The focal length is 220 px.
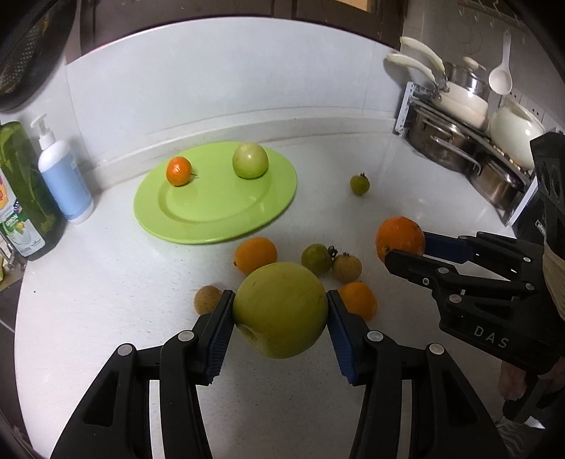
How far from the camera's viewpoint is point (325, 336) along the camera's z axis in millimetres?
162

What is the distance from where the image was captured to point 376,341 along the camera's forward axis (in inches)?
2.78

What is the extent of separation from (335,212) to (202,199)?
167 millimetres

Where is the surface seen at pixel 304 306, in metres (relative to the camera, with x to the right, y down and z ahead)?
(0.011, 0.029, 0.093)

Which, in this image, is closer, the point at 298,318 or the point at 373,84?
the point at 298,318

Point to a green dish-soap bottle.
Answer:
(21, 198)

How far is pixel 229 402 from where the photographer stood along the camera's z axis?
123 millimetres

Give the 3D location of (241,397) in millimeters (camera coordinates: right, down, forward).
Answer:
(-29, 115, 127)

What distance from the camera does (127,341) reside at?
0.142m

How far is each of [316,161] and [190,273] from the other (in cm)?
26.5

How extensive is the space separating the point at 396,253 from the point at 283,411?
139 millimetres

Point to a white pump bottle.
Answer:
(65, 184)

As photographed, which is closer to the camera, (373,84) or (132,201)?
(132,201)

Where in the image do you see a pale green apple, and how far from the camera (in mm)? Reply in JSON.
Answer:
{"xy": [250, 161], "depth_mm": 264}

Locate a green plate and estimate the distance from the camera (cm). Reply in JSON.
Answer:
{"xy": [219, 215], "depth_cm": 23.8}

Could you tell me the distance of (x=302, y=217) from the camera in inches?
9.86

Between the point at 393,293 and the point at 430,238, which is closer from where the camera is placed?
the point at 430,238

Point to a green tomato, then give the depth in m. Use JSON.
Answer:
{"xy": [317, 259], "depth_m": 0.186}

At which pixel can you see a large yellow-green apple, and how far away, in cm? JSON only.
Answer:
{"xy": [281, 311], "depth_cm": 8.9}

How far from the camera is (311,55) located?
0.948 feet

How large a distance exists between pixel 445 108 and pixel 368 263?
1.527 ft

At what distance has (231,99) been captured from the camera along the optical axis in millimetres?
305

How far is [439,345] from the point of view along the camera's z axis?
0.061 meters
